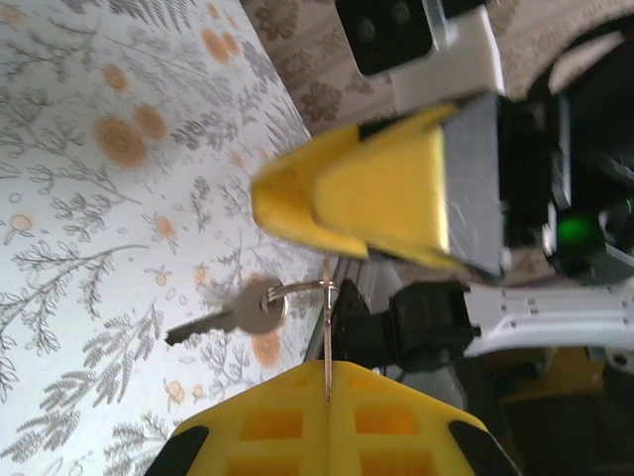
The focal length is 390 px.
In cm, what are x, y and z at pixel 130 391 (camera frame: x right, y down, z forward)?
(-11.1, 8.9, 22.4)

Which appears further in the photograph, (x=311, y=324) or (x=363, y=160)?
(x=311, y=324)

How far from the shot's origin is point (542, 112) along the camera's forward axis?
14.1 cm

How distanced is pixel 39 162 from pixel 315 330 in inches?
11.76

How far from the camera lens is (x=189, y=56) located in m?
0.383

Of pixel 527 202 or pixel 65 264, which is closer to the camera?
pixel 527 202

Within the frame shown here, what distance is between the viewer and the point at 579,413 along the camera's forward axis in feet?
13.142

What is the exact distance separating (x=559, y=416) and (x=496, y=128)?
5012mm

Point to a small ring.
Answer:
(302, 288)

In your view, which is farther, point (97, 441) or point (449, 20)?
point (97, 441)

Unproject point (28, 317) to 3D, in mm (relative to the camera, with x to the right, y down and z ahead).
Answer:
(-146, 40, 191)

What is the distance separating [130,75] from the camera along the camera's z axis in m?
0.303

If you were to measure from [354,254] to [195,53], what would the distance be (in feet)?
1.100

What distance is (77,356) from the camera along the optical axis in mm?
205

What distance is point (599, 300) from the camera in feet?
1.266

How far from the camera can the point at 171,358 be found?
256 millimetres

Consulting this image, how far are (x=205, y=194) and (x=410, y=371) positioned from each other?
0.266 meters

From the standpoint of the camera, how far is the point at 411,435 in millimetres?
60
